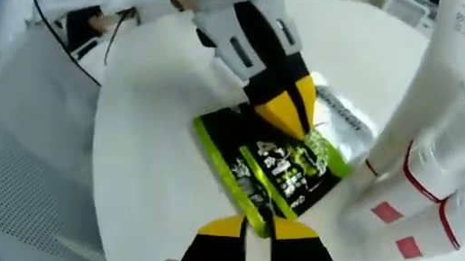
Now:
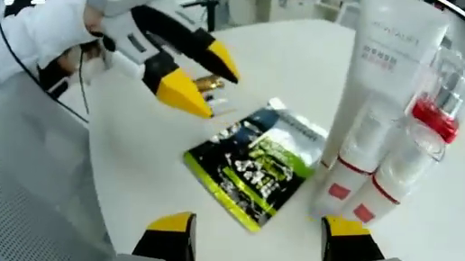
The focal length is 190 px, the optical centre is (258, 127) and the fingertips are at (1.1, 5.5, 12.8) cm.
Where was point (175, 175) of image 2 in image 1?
[178, 144]
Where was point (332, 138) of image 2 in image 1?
[389, 134]
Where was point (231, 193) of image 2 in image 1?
[244, 182]
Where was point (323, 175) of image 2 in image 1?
[365, 180]
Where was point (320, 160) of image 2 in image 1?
[364, 159]
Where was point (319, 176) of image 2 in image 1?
[358, 181]
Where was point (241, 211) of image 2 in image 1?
[252, 206]
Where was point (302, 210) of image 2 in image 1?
[328, 222]
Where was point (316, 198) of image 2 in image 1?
[350, 211]
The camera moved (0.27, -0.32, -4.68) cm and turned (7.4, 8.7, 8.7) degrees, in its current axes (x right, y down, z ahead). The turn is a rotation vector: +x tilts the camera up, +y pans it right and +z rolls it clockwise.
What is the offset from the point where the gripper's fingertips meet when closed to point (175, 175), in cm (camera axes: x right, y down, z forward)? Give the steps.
Match in image 1: (178, 144)
Lens distortion: too large to triangulate
Depth ~ 19.1 cm
Right of the camera ~ -9.2 cm
Down from the camera ~ 5.2 cm
Offset = (right, down, depth) - fingertips = (-9.2, 5.2, 19.1) - (1.1, 5.5, 12.8) = (-10.3, -0.3, 6.3) cm
Between the fingers? no
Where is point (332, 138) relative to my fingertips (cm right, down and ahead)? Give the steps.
Match in image 1: (389, 134)
Lens distortion: too large to triangulate
Depth ~ 15.3 cm
Right of the camera ~ 6.2 cm
Down from the camera ~ 0.9 cm
Offset = (right, down, depth) - fingertips = (6.2, 0.9, 15.3) - (1.1, 5.5, 12.8) = (5.1, -4.6, 2.5) cm
Between the fingers? no
